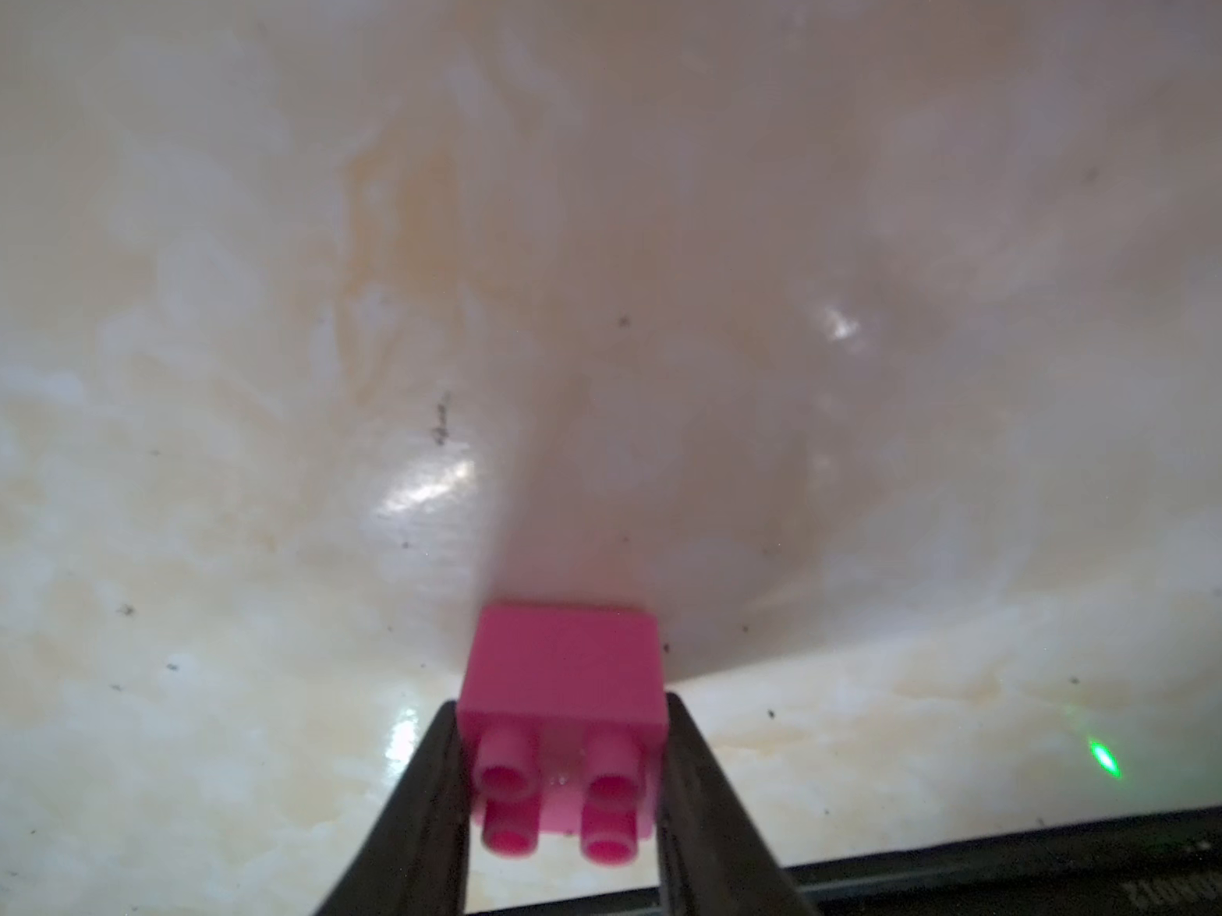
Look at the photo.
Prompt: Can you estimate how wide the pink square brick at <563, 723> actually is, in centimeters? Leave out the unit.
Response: 3.1

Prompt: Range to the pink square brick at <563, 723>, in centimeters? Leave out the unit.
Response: 7.8

